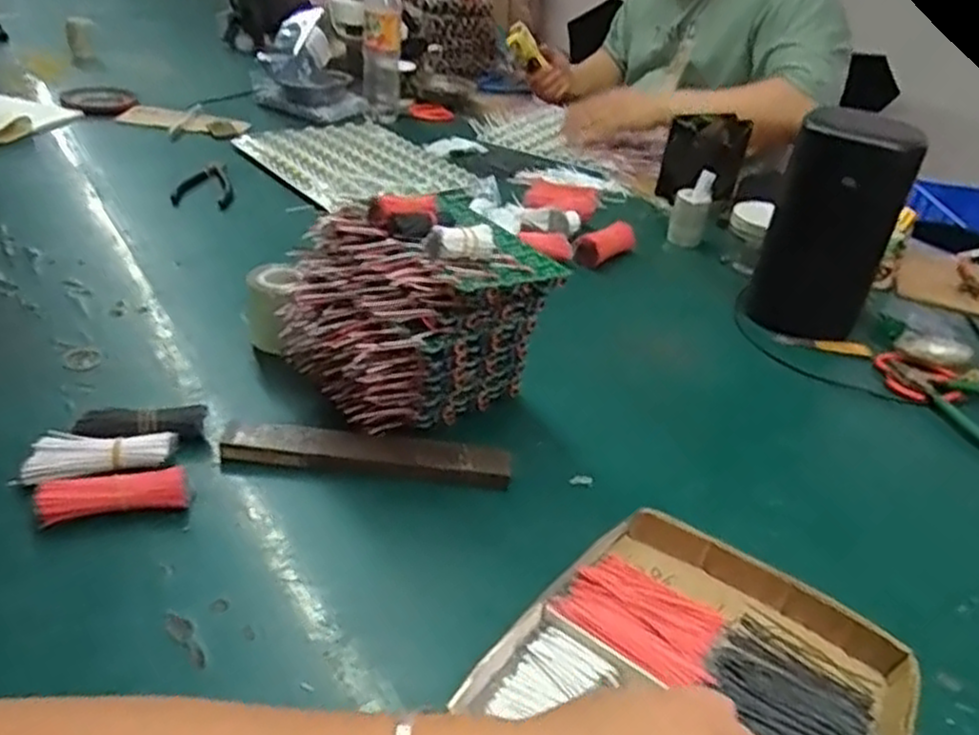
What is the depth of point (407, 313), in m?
0.52
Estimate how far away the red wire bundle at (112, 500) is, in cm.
49.1
